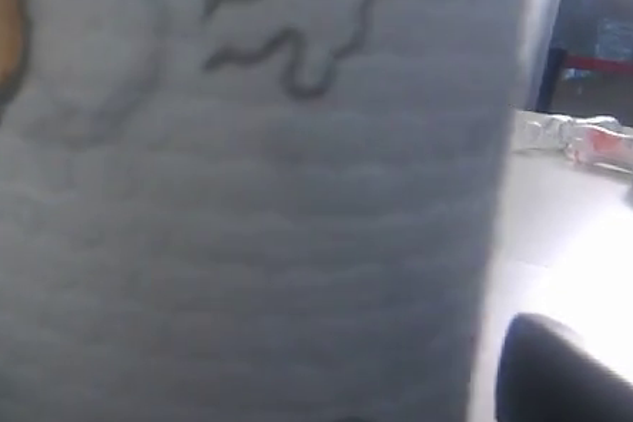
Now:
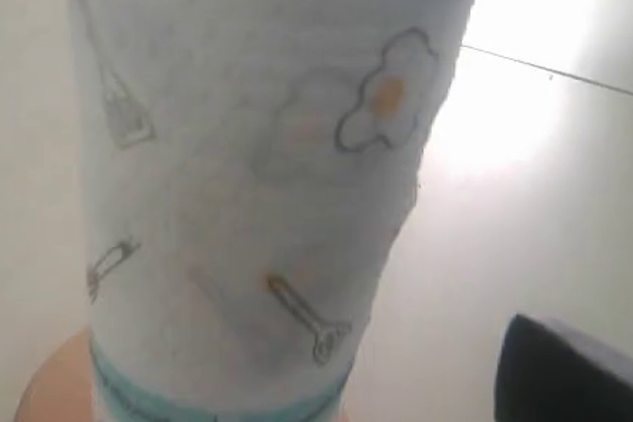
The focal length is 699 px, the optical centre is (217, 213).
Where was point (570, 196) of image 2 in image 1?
out of view
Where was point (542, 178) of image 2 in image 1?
out of view
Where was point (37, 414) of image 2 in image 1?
out of view
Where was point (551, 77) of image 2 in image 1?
out of view
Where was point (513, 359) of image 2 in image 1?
on the gripper
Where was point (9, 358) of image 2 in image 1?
out of view
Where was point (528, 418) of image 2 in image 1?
on the gripper
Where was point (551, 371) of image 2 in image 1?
on the gripper
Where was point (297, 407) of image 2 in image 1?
out of view
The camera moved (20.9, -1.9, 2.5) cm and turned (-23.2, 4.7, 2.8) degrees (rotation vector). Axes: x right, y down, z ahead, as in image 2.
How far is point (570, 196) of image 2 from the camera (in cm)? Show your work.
In image 1: out of view, so can't triangulate
Estimated depth ≈ 41.6 cm
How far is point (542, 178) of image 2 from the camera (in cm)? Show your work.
In image 1: out of view, so can't triangulate
Estimated depth ≈ 42.7 cm
